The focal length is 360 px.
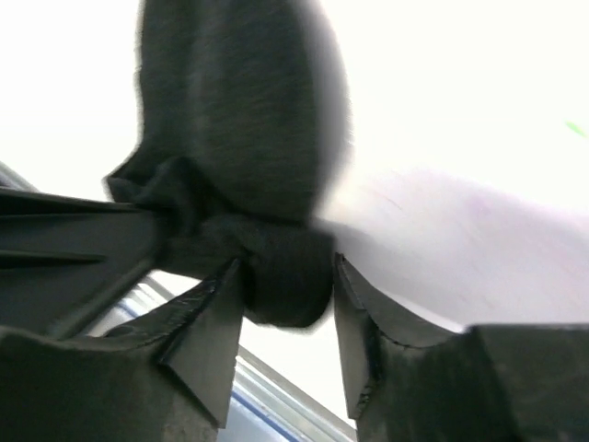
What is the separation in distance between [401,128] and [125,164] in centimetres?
12.2

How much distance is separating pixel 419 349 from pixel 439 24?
3.15 inches

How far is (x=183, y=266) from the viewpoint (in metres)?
0.16

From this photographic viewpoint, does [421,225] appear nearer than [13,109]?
Yes

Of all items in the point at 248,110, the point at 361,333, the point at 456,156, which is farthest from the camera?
the point at 248,110

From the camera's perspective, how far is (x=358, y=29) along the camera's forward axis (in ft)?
0.32

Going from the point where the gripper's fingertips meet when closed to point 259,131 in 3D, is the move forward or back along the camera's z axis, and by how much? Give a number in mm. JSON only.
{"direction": "back", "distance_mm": 19}

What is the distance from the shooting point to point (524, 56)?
0.272 feet

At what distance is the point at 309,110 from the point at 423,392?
9.4cm

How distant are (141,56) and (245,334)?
0.17 metres

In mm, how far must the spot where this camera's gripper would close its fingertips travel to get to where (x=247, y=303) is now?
24

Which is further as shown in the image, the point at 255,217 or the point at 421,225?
the point at 255,217

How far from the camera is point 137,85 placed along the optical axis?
0.15 metres

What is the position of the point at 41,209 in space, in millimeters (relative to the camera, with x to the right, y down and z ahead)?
(-99, -4, 136)

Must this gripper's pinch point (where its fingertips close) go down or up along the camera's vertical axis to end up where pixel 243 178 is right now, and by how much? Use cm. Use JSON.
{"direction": "up", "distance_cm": 3.4}

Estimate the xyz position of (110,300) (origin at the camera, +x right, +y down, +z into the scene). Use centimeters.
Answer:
(-7.3, 3.1, 13.8)

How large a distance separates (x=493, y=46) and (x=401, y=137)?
0.108 feet

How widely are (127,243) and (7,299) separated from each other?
0.04 metres

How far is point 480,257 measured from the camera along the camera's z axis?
0.385ft

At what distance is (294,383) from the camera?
0.792 ft

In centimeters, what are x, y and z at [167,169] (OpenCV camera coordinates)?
(-5.5, -2.0, 14.7)

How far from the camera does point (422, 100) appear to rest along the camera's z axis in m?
0.10

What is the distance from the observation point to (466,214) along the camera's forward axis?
0.11 m

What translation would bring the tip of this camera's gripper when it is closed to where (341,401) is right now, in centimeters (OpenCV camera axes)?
(3.0, 9.3, 7.1)

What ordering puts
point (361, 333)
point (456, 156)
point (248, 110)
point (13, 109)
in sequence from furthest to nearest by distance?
point (13, 109), point (248, 110), point (456, 156), point (361, 333)

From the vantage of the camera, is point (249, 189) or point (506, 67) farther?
point (249, 189)

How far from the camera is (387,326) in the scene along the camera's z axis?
3.04 inches
